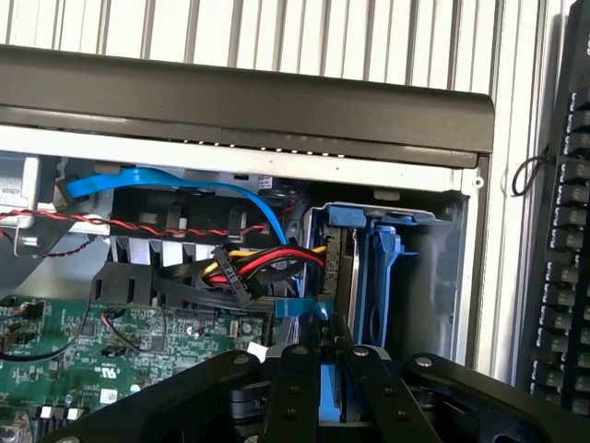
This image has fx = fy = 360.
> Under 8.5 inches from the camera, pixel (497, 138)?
No
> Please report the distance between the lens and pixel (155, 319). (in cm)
30.3 centimetres
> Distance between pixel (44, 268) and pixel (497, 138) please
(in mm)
423 millimetres
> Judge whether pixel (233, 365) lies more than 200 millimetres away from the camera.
No
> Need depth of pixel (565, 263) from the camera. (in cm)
30.4 centimetres
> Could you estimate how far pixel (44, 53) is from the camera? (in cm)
15.9 centimetres
